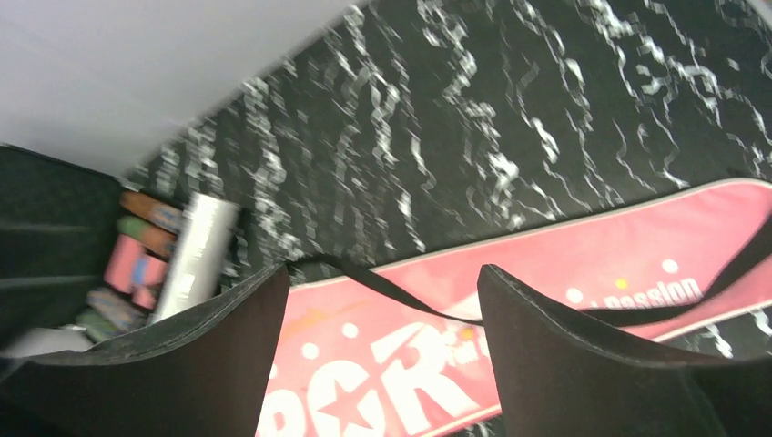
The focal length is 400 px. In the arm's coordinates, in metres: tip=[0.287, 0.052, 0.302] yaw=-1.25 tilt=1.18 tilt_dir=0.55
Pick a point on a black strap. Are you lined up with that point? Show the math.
Black strap: pixel (754, 252)
Where the gripper would land if lowered straight down: (524, 306)
Gap right in the picture ~ 0.180 m
Gap up in the picture ~ 0.036 m
Picture right, in the arm's axes = (cos(yaw), sin(yaw)) = (cos(-1.25), sin(-1.25)) = (0.315, -0.949)
Picture up, in the arm's axes = (-sin(yaw), cos(yaw)) = (0.949, 0.315)
Move = gap right * picture right + gap up * picture up = 0.180 * (0.315, -0.949) + 0.036 * (0.949, 0.315) = (0.091, -0.159) m
Target = tip + move = (0.287, 0.052) + (0.091, -0.159) = (0.378, -0.107) m
Distance to move = sqrt(0.091**2 + (-0.159)**2) = 0.183 m
Lined up (within 0.02 m)? 0.183 >= 0.02, so no
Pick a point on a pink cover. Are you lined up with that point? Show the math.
Pink cover: pixel (381, 372)
Where the gripper would land if lowered straight down: (524, 306)
Gap right in the picture ~ -0.150 m
Gap up in the picture ~ -0.069 m
Picture right, in the arm's axes = (cos(yaw), sin(yaw)) = (cos(-1.25), sin(-1.25)) = (0.315, -0.949)
Picture up, in the arm's axes = (-sin(yaw), cos(yaw)) = (0.949, 0.315)
Move = gap right * picture right + gap up * picture up = -0.150 * (0.315, -0.949) + (-0.069) * (0.949, 0.315) = (-0.113, 0.121) m
Target = tip + move = (0.287, 0.052) + (-0.113, 0.121) = (0.174, 0.173) m
Distance to move = sqrt((-0.113)**2 + 0.121**2) = 0.166 m
Lined up (within 0.02 m)? 0.166 >= 0.02, so no
